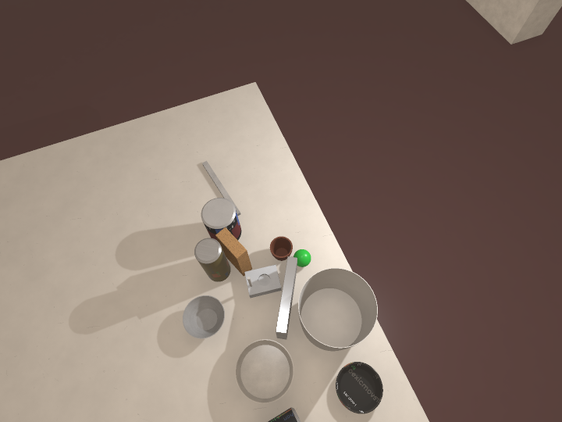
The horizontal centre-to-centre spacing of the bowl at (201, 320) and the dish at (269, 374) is 16 cm.
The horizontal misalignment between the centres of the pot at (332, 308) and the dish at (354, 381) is 14 cm.
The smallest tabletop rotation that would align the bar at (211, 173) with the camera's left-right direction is 58°.
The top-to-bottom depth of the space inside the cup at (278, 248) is 4 cm.
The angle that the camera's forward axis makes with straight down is 27°.
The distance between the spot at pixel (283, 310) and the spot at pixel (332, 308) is 13 cm.
